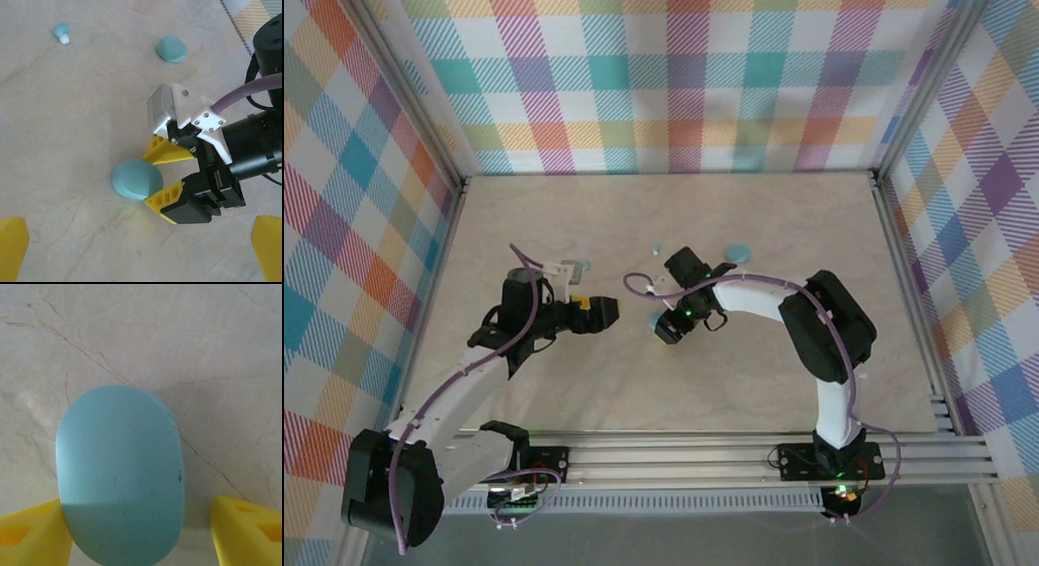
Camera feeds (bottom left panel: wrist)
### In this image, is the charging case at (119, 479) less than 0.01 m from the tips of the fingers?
no

